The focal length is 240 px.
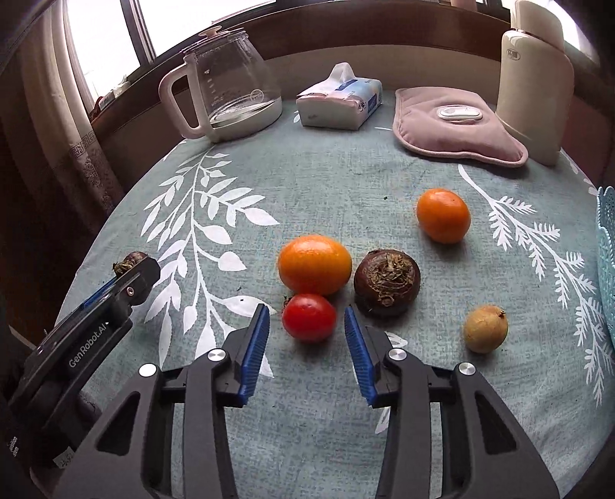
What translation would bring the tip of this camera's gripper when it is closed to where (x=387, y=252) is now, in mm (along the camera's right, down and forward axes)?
(48, -36, 5)

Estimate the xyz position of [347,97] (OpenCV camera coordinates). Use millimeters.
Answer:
(55, -199, 254)

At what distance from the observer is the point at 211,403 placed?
0.054 meters

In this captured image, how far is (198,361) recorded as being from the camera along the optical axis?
0.236 feet

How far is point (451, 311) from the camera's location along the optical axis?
12.2 cm

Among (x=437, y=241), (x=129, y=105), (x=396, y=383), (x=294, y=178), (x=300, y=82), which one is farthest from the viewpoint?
(x=129, y=105)

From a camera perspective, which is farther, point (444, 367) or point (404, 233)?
point (404, 233)

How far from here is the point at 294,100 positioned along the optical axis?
0.425m

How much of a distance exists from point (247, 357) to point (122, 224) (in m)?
0.309

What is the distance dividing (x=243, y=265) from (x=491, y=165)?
27.2 cm

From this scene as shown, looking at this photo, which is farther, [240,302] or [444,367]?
[240,302]

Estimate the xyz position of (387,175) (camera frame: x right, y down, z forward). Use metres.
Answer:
(0.078, -0.072, 0.206)

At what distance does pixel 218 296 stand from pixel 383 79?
1.677 feet

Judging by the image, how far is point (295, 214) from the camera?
201 mm

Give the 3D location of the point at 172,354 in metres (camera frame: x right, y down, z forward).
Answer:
(-0.097, 0.075, 0.140)

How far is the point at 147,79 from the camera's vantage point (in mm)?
433

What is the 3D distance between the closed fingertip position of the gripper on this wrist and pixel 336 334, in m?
0.021

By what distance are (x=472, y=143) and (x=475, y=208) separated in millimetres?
86

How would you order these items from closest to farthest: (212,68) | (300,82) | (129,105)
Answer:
(212,68), (300,82), (129,105)

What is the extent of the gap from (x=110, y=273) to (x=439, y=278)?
327 mm

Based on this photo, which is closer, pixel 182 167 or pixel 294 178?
pixel 294 178

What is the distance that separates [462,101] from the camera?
21.6 cm

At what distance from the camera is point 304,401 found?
0.364 ft

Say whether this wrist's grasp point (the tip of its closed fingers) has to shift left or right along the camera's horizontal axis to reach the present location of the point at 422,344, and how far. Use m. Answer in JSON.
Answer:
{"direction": "right", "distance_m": 0.066}

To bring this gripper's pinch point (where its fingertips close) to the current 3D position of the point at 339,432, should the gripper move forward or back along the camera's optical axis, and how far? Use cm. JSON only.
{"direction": "back", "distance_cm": 3.3}

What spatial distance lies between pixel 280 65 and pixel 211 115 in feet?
0.743

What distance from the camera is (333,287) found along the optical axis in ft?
0.428
